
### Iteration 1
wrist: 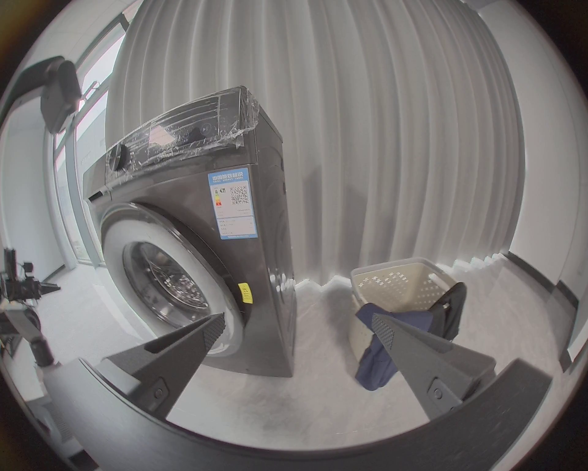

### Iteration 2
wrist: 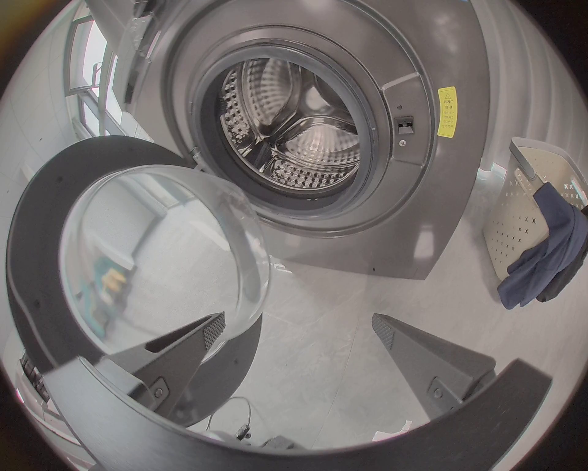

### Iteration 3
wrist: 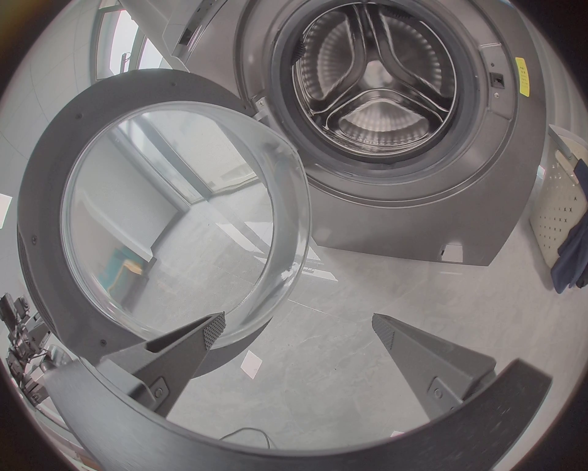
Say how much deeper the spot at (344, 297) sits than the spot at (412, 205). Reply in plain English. Along the optical axis, the spot at (344, 297) is offset behind the spot at (412, 205) by 7.7 inches.
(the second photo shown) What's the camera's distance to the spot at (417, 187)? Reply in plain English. The range from the camera to the spot at (417, 187) is 7.2 inches.
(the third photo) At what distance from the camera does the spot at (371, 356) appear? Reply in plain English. The depth of the spot at (371, 356) is 13.1 inches.
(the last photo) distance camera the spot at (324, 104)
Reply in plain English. Along the camera's viewing axis, the spot at (324, 104) is 17.5 inches out.
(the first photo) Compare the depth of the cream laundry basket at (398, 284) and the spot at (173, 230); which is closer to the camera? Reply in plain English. Between the cream laundry basket at (398, 284) and the spot at (173, 230), the one that comes first in depth is the spot at (173, 230).
